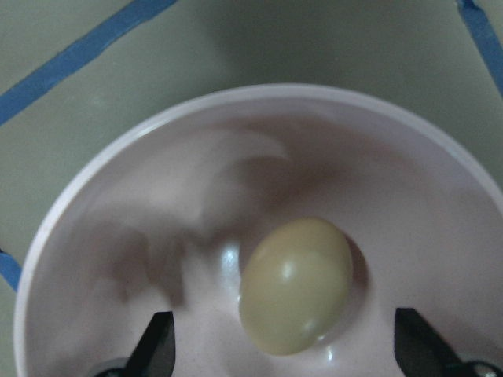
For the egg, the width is 4.1 cm.
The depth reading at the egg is 13.4 cm.
